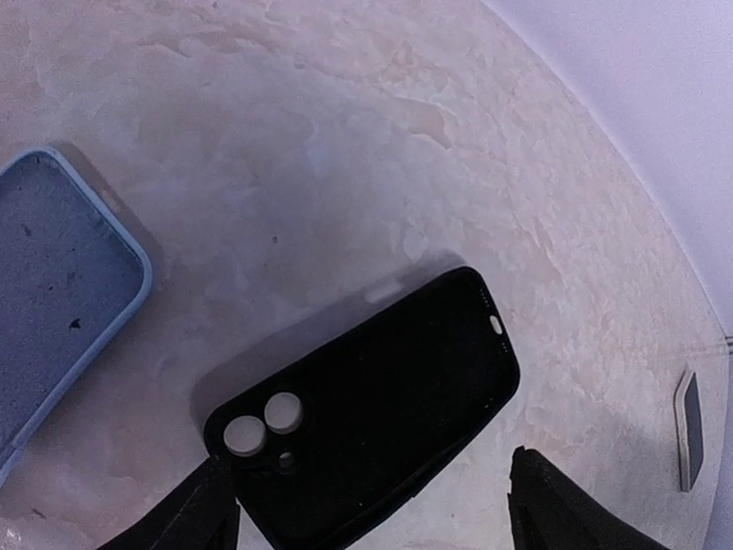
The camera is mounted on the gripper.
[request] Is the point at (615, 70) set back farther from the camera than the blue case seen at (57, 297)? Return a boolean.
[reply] true
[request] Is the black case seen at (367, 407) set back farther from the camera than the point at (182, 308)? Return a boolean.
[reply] true
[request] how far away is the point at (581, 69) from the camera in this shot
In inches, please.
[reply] 13.7 in
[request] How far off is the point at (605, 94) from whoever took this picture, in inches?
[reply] 14.2 in
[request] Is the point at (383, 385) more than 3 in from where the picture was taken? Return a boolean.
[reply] true
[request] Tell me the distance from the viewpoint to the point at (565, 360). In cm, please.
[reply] 24.6 cm
